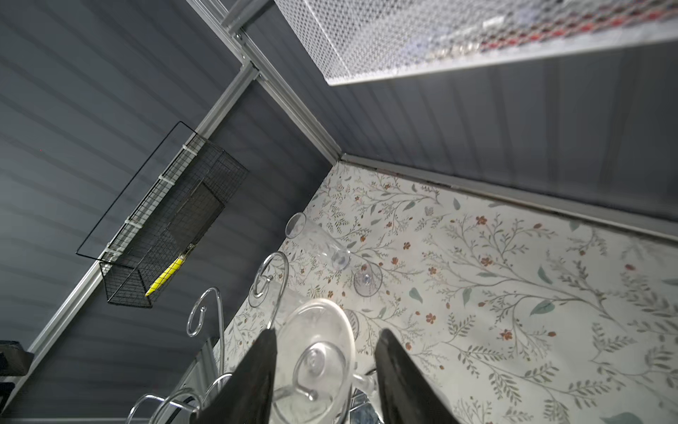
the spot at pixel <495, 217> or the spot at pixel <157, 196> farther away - The spot at pixel <157, 196>.
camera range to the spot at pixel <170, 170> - 595mm.
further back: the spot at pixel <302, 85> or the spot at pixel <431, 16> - The spot at pixel <302, 85>.
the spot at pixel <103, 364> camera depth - 645mm.
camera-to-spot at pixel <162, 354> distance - 730mm.
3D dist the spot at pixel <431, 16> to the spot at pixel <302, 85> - 513mm.
